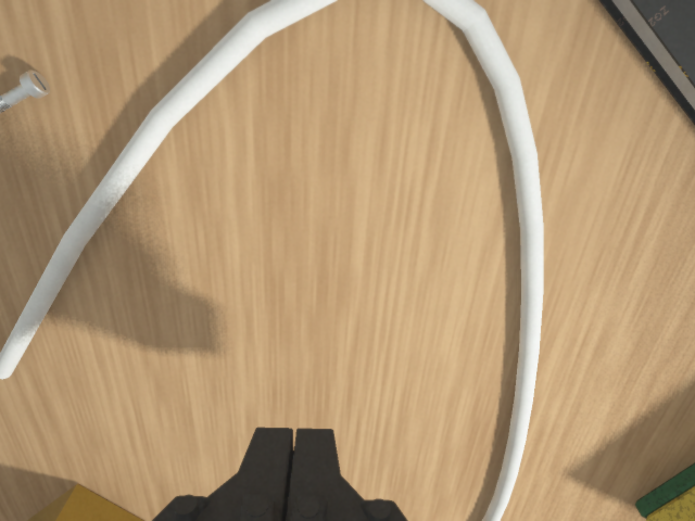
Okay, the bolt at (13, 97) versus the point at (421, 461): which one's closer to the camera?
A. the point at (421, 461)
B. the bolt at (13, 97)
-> B
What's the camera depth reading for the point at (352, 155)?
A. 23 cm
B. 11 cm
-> B
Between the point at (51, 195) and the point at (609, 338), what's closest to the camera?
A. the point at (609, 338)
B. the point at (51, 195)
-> B
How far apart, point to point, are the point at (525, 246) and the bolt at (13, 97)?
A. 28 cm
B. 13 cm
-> B
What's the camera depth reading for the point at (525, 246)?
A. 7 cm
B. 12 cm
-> B
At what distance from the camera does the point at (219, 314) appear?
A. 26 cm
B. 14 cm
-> B
